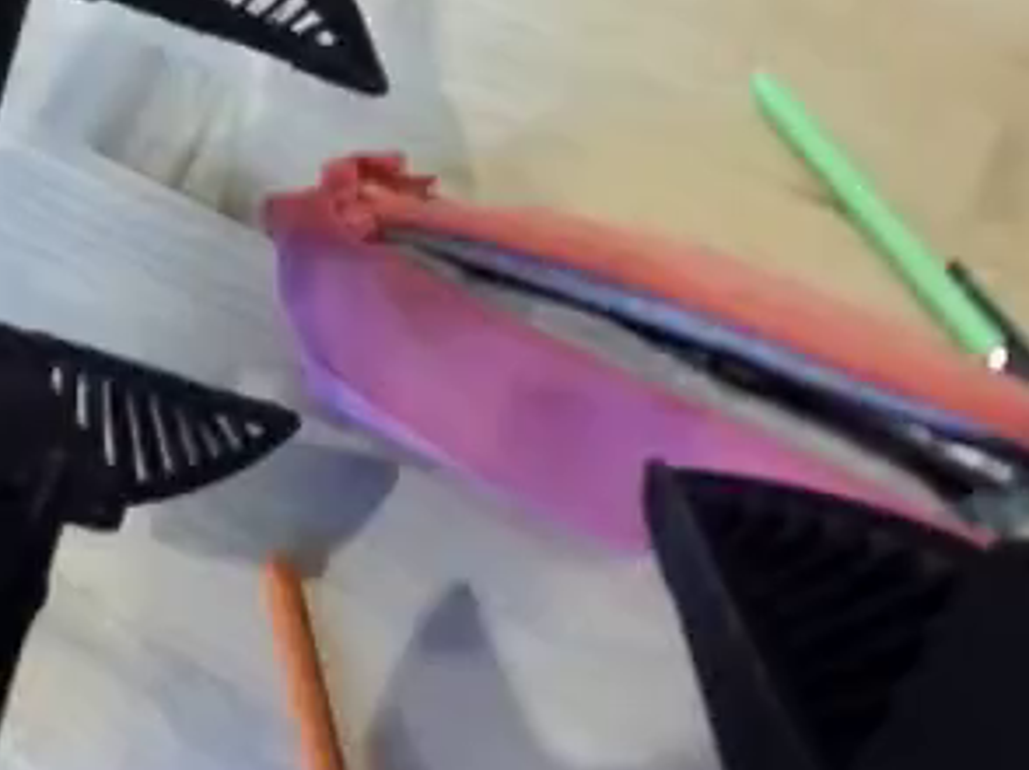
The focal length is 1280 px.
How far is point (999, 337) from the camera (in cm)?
37.1
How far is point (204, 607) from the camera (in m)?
0.432
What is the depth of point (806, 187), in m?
0.406
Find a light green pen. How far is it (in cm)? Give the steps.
Pixel: (915, 260)
Edges: (754, 79), (1006, 365)
Apparent size = sqrt((1006 - 754)**2 + (365 - 79)**2) = 381 px
True size ~ 11.7 cm
Depth = focal length * true size / apparent size = 1280 * 11.7 / 381 = 39.3 cm
